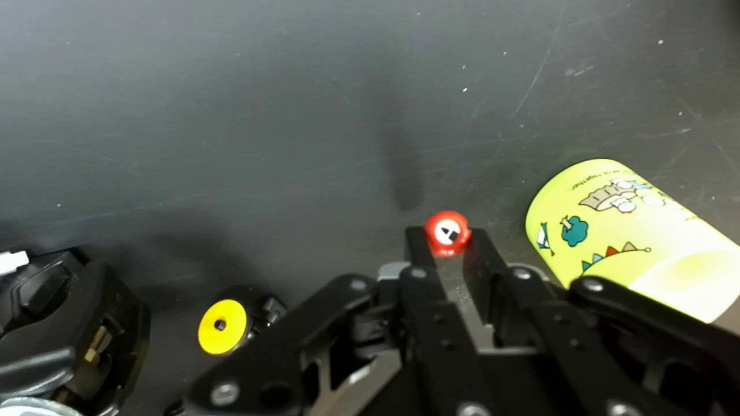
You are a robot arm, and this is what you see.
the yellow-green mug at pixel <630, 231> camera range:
237 mm
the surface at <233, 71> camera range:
217 mm
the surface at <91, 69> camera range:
204 mm
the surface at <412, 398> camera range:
83 mm
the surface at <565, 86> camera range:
257 mm
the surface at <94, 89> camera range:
209 mm
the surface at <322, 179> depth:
262 mm
